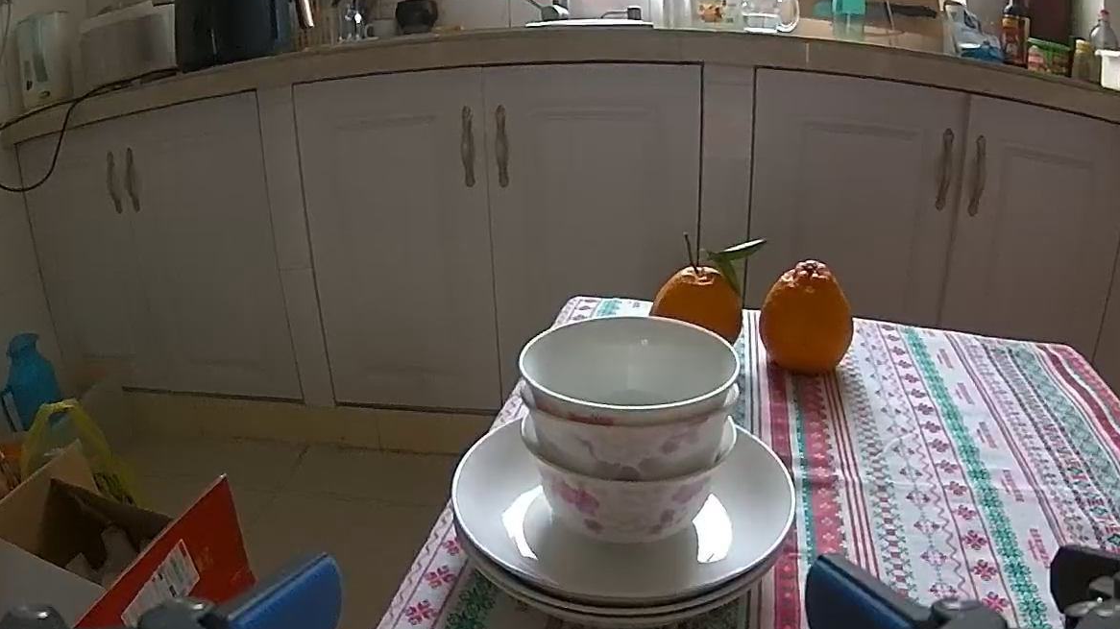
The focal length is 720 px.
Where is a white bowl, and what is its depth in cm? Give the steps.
Position in the image: (606, 371)
Endpoints: (520, 373), (737, 367)
Size in pixels = √((737 − 520)² + (373 − 367)²) = 217 px
Actual size ≈ 10.8 cm
Distance from the camera = focal length × actual size / size in pixels = 720 × 10.8 / 217 = 35.8 cm
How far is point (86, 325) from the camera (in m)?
1.489
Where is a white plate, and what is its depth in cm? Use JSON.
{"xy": [739, 531], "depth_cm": 36.0}
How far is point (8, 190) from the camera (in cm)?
125.1
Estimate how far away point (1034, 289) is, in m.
1.134
